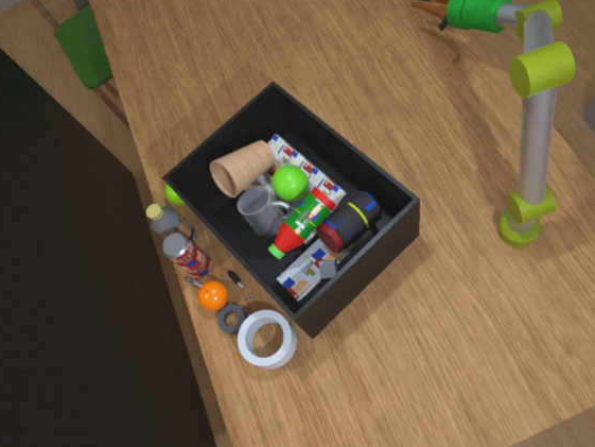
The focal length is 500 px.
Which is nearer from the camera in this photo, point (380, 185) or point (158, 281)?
point (380, 185)

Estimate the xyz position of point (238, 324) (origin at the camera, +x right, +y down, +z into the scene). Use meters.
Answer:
(-0.118, 0.201, 1.002)

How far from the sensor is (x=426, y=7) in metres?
1.038

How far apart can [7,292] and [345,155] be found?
0.768 metres

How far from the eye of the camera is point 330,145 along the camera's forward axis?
3.342 ft

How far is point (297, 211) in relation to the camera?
902mm

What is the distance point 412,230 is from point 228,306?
396mm

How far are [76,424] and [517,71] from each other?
1087 millimetres

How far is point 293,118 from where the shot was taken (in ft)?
3.560

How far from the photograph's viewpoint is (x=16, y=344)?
1027mm

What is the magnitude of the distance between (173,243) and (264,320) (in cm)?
23.1

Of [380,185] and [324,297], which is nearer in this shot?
[324,297]

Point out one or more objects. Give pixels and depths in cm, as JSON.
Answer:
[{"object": "bottle", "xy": [169, 222], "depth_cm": 101.8}, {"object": "cup", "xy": [242, 167], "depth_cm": 93.7}]

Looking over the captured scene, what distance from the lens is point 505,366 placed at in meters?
0.885

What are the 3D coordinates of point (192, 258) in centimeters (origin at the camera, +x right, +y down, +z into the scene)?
(-20.8, 7.0, 99.9)

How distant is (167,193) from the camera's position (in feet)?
3.678

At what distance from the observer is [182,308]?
2.023 metres
